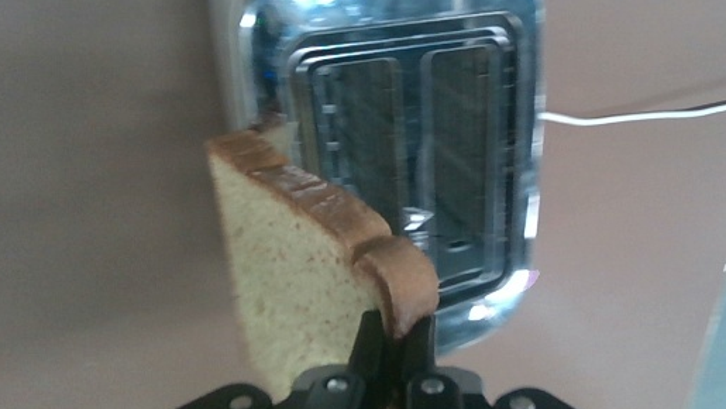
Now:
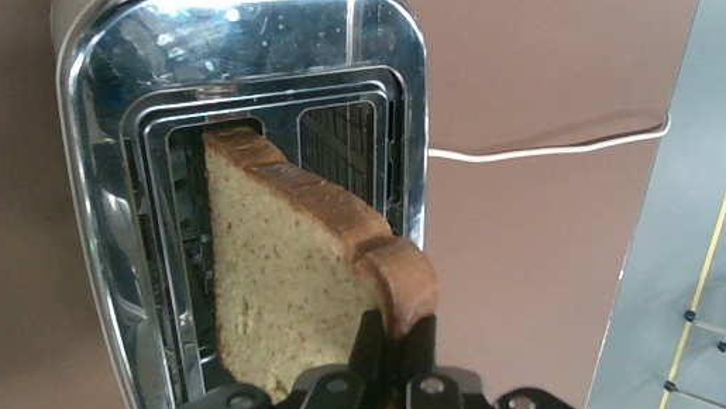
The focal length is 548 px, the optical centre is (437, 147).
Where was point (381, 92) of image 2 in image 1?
[497, 38]
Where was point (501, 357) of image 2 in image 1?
[605, 324]
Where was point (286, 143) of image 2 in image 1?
[416, 82]
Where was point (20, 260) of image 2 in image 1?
[184, 201]
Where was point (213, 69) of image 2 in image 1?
[355, 14]
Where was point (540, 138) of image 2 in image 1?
[648, 102]
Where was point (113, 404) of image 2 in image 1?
hidden
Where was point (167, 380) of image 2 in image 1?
hidden
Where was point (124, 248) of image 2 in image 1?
hidden
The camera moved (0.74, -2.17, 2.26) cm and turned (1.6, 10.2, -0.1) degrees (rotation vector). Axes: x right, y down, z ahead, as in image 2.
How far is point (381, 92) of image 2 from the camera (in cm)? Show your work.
Same point in image 1: (497, 38)
Lens distortion: small
Corrected for the turn = (497, 38) rotated by (-1.6, -10.2, 0.1) degrees = (399, 54)
Shift in y = 54 - 92 = -38 px
Pixels from centre = 54 - 147 = -93 px
Depth = (focal length * move down - pixels from centre * move ahead) / shift = (548 * (-2.17) - (-93) * 2.26) / (-38) = (-1189.16 - (-210.18)) / (-38) = -978.98 / (-38) = 25.8 cm
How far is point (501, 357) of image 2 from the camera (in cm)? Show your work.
Same point in image 1: (605, 324)
Lens distortion: small
Corrected for the turn = (605, 324) rotated by (-1.6, -10.2, 0.1) degrees = (504, 334)
Shift in y = 334 - 357 = -23 px
Pixels from centre = 334 - 147 = 187 px
Depth = (focal length * move down - pixels from centre * move ahead) / shift = (548 * (-2.17) - 187 * 2.26) / (-23) = (-1189.16 - 422.62) / (-23) = -1611.78 / (-23) = 70.1 cm
